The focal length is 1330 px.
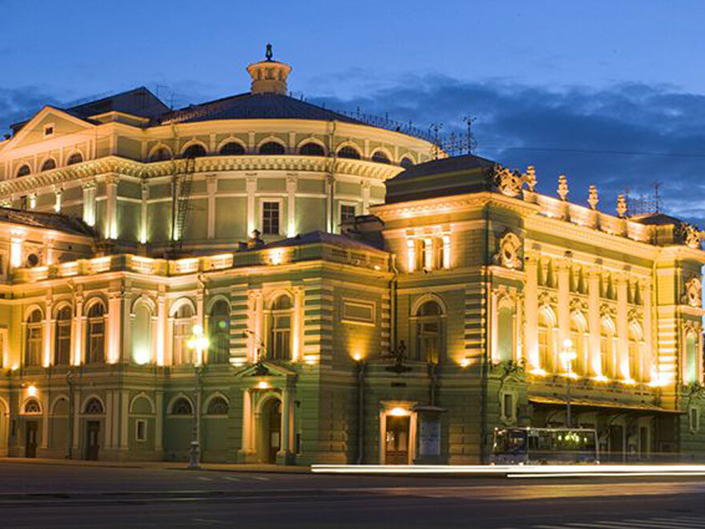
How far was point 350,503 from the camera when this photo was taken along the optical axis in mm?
38971

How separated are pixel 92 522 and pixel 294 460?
160ft

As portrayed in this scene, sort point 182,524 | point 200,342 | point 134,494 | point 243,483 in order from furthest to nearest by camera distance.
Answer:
point 200,342, point 243,483, point 134,494, point 182,524

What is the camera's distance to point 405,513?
34.6 meters

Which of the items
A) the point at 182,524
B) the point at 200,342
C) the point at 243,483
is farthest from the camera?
the point at 200,342

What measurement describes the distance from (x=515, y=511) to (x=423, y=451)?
41.9m

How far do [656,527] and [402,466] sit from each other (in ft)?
114

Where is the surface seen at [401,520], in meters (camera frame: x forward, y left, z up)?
(32.00, -1.19, -6.18)

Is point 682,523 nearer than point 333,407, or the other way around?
point 682,523

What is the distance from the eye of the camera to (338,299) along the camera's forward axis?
79.7m

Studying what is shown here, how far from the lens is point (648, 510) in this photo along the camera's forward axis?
124ft

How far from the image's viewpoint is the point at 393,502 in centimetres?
3980

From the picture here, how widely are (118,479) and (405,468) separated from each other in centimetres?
1632

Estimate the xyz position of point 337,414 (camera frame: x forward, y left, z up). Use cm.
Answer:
(7924, 91, -898)

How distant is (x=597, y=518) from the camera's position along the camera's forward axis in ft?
111

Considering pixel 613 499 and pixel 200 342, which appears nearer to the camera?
pixel 613 499

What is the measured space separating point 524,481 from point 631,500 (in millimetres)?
17230

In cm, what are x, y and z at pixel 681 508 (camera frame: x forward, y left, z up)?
(3846, -952, -707)

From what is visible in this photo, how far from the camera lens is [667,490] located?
5184 centimetres

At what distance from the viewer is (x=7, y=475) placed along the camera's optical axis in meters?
56.4

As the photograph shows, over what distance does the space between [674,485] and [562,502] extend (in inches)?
754

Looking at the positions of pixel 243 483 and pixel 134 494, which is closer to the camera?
pixel 134 494

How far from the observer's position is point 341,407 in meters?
79.6
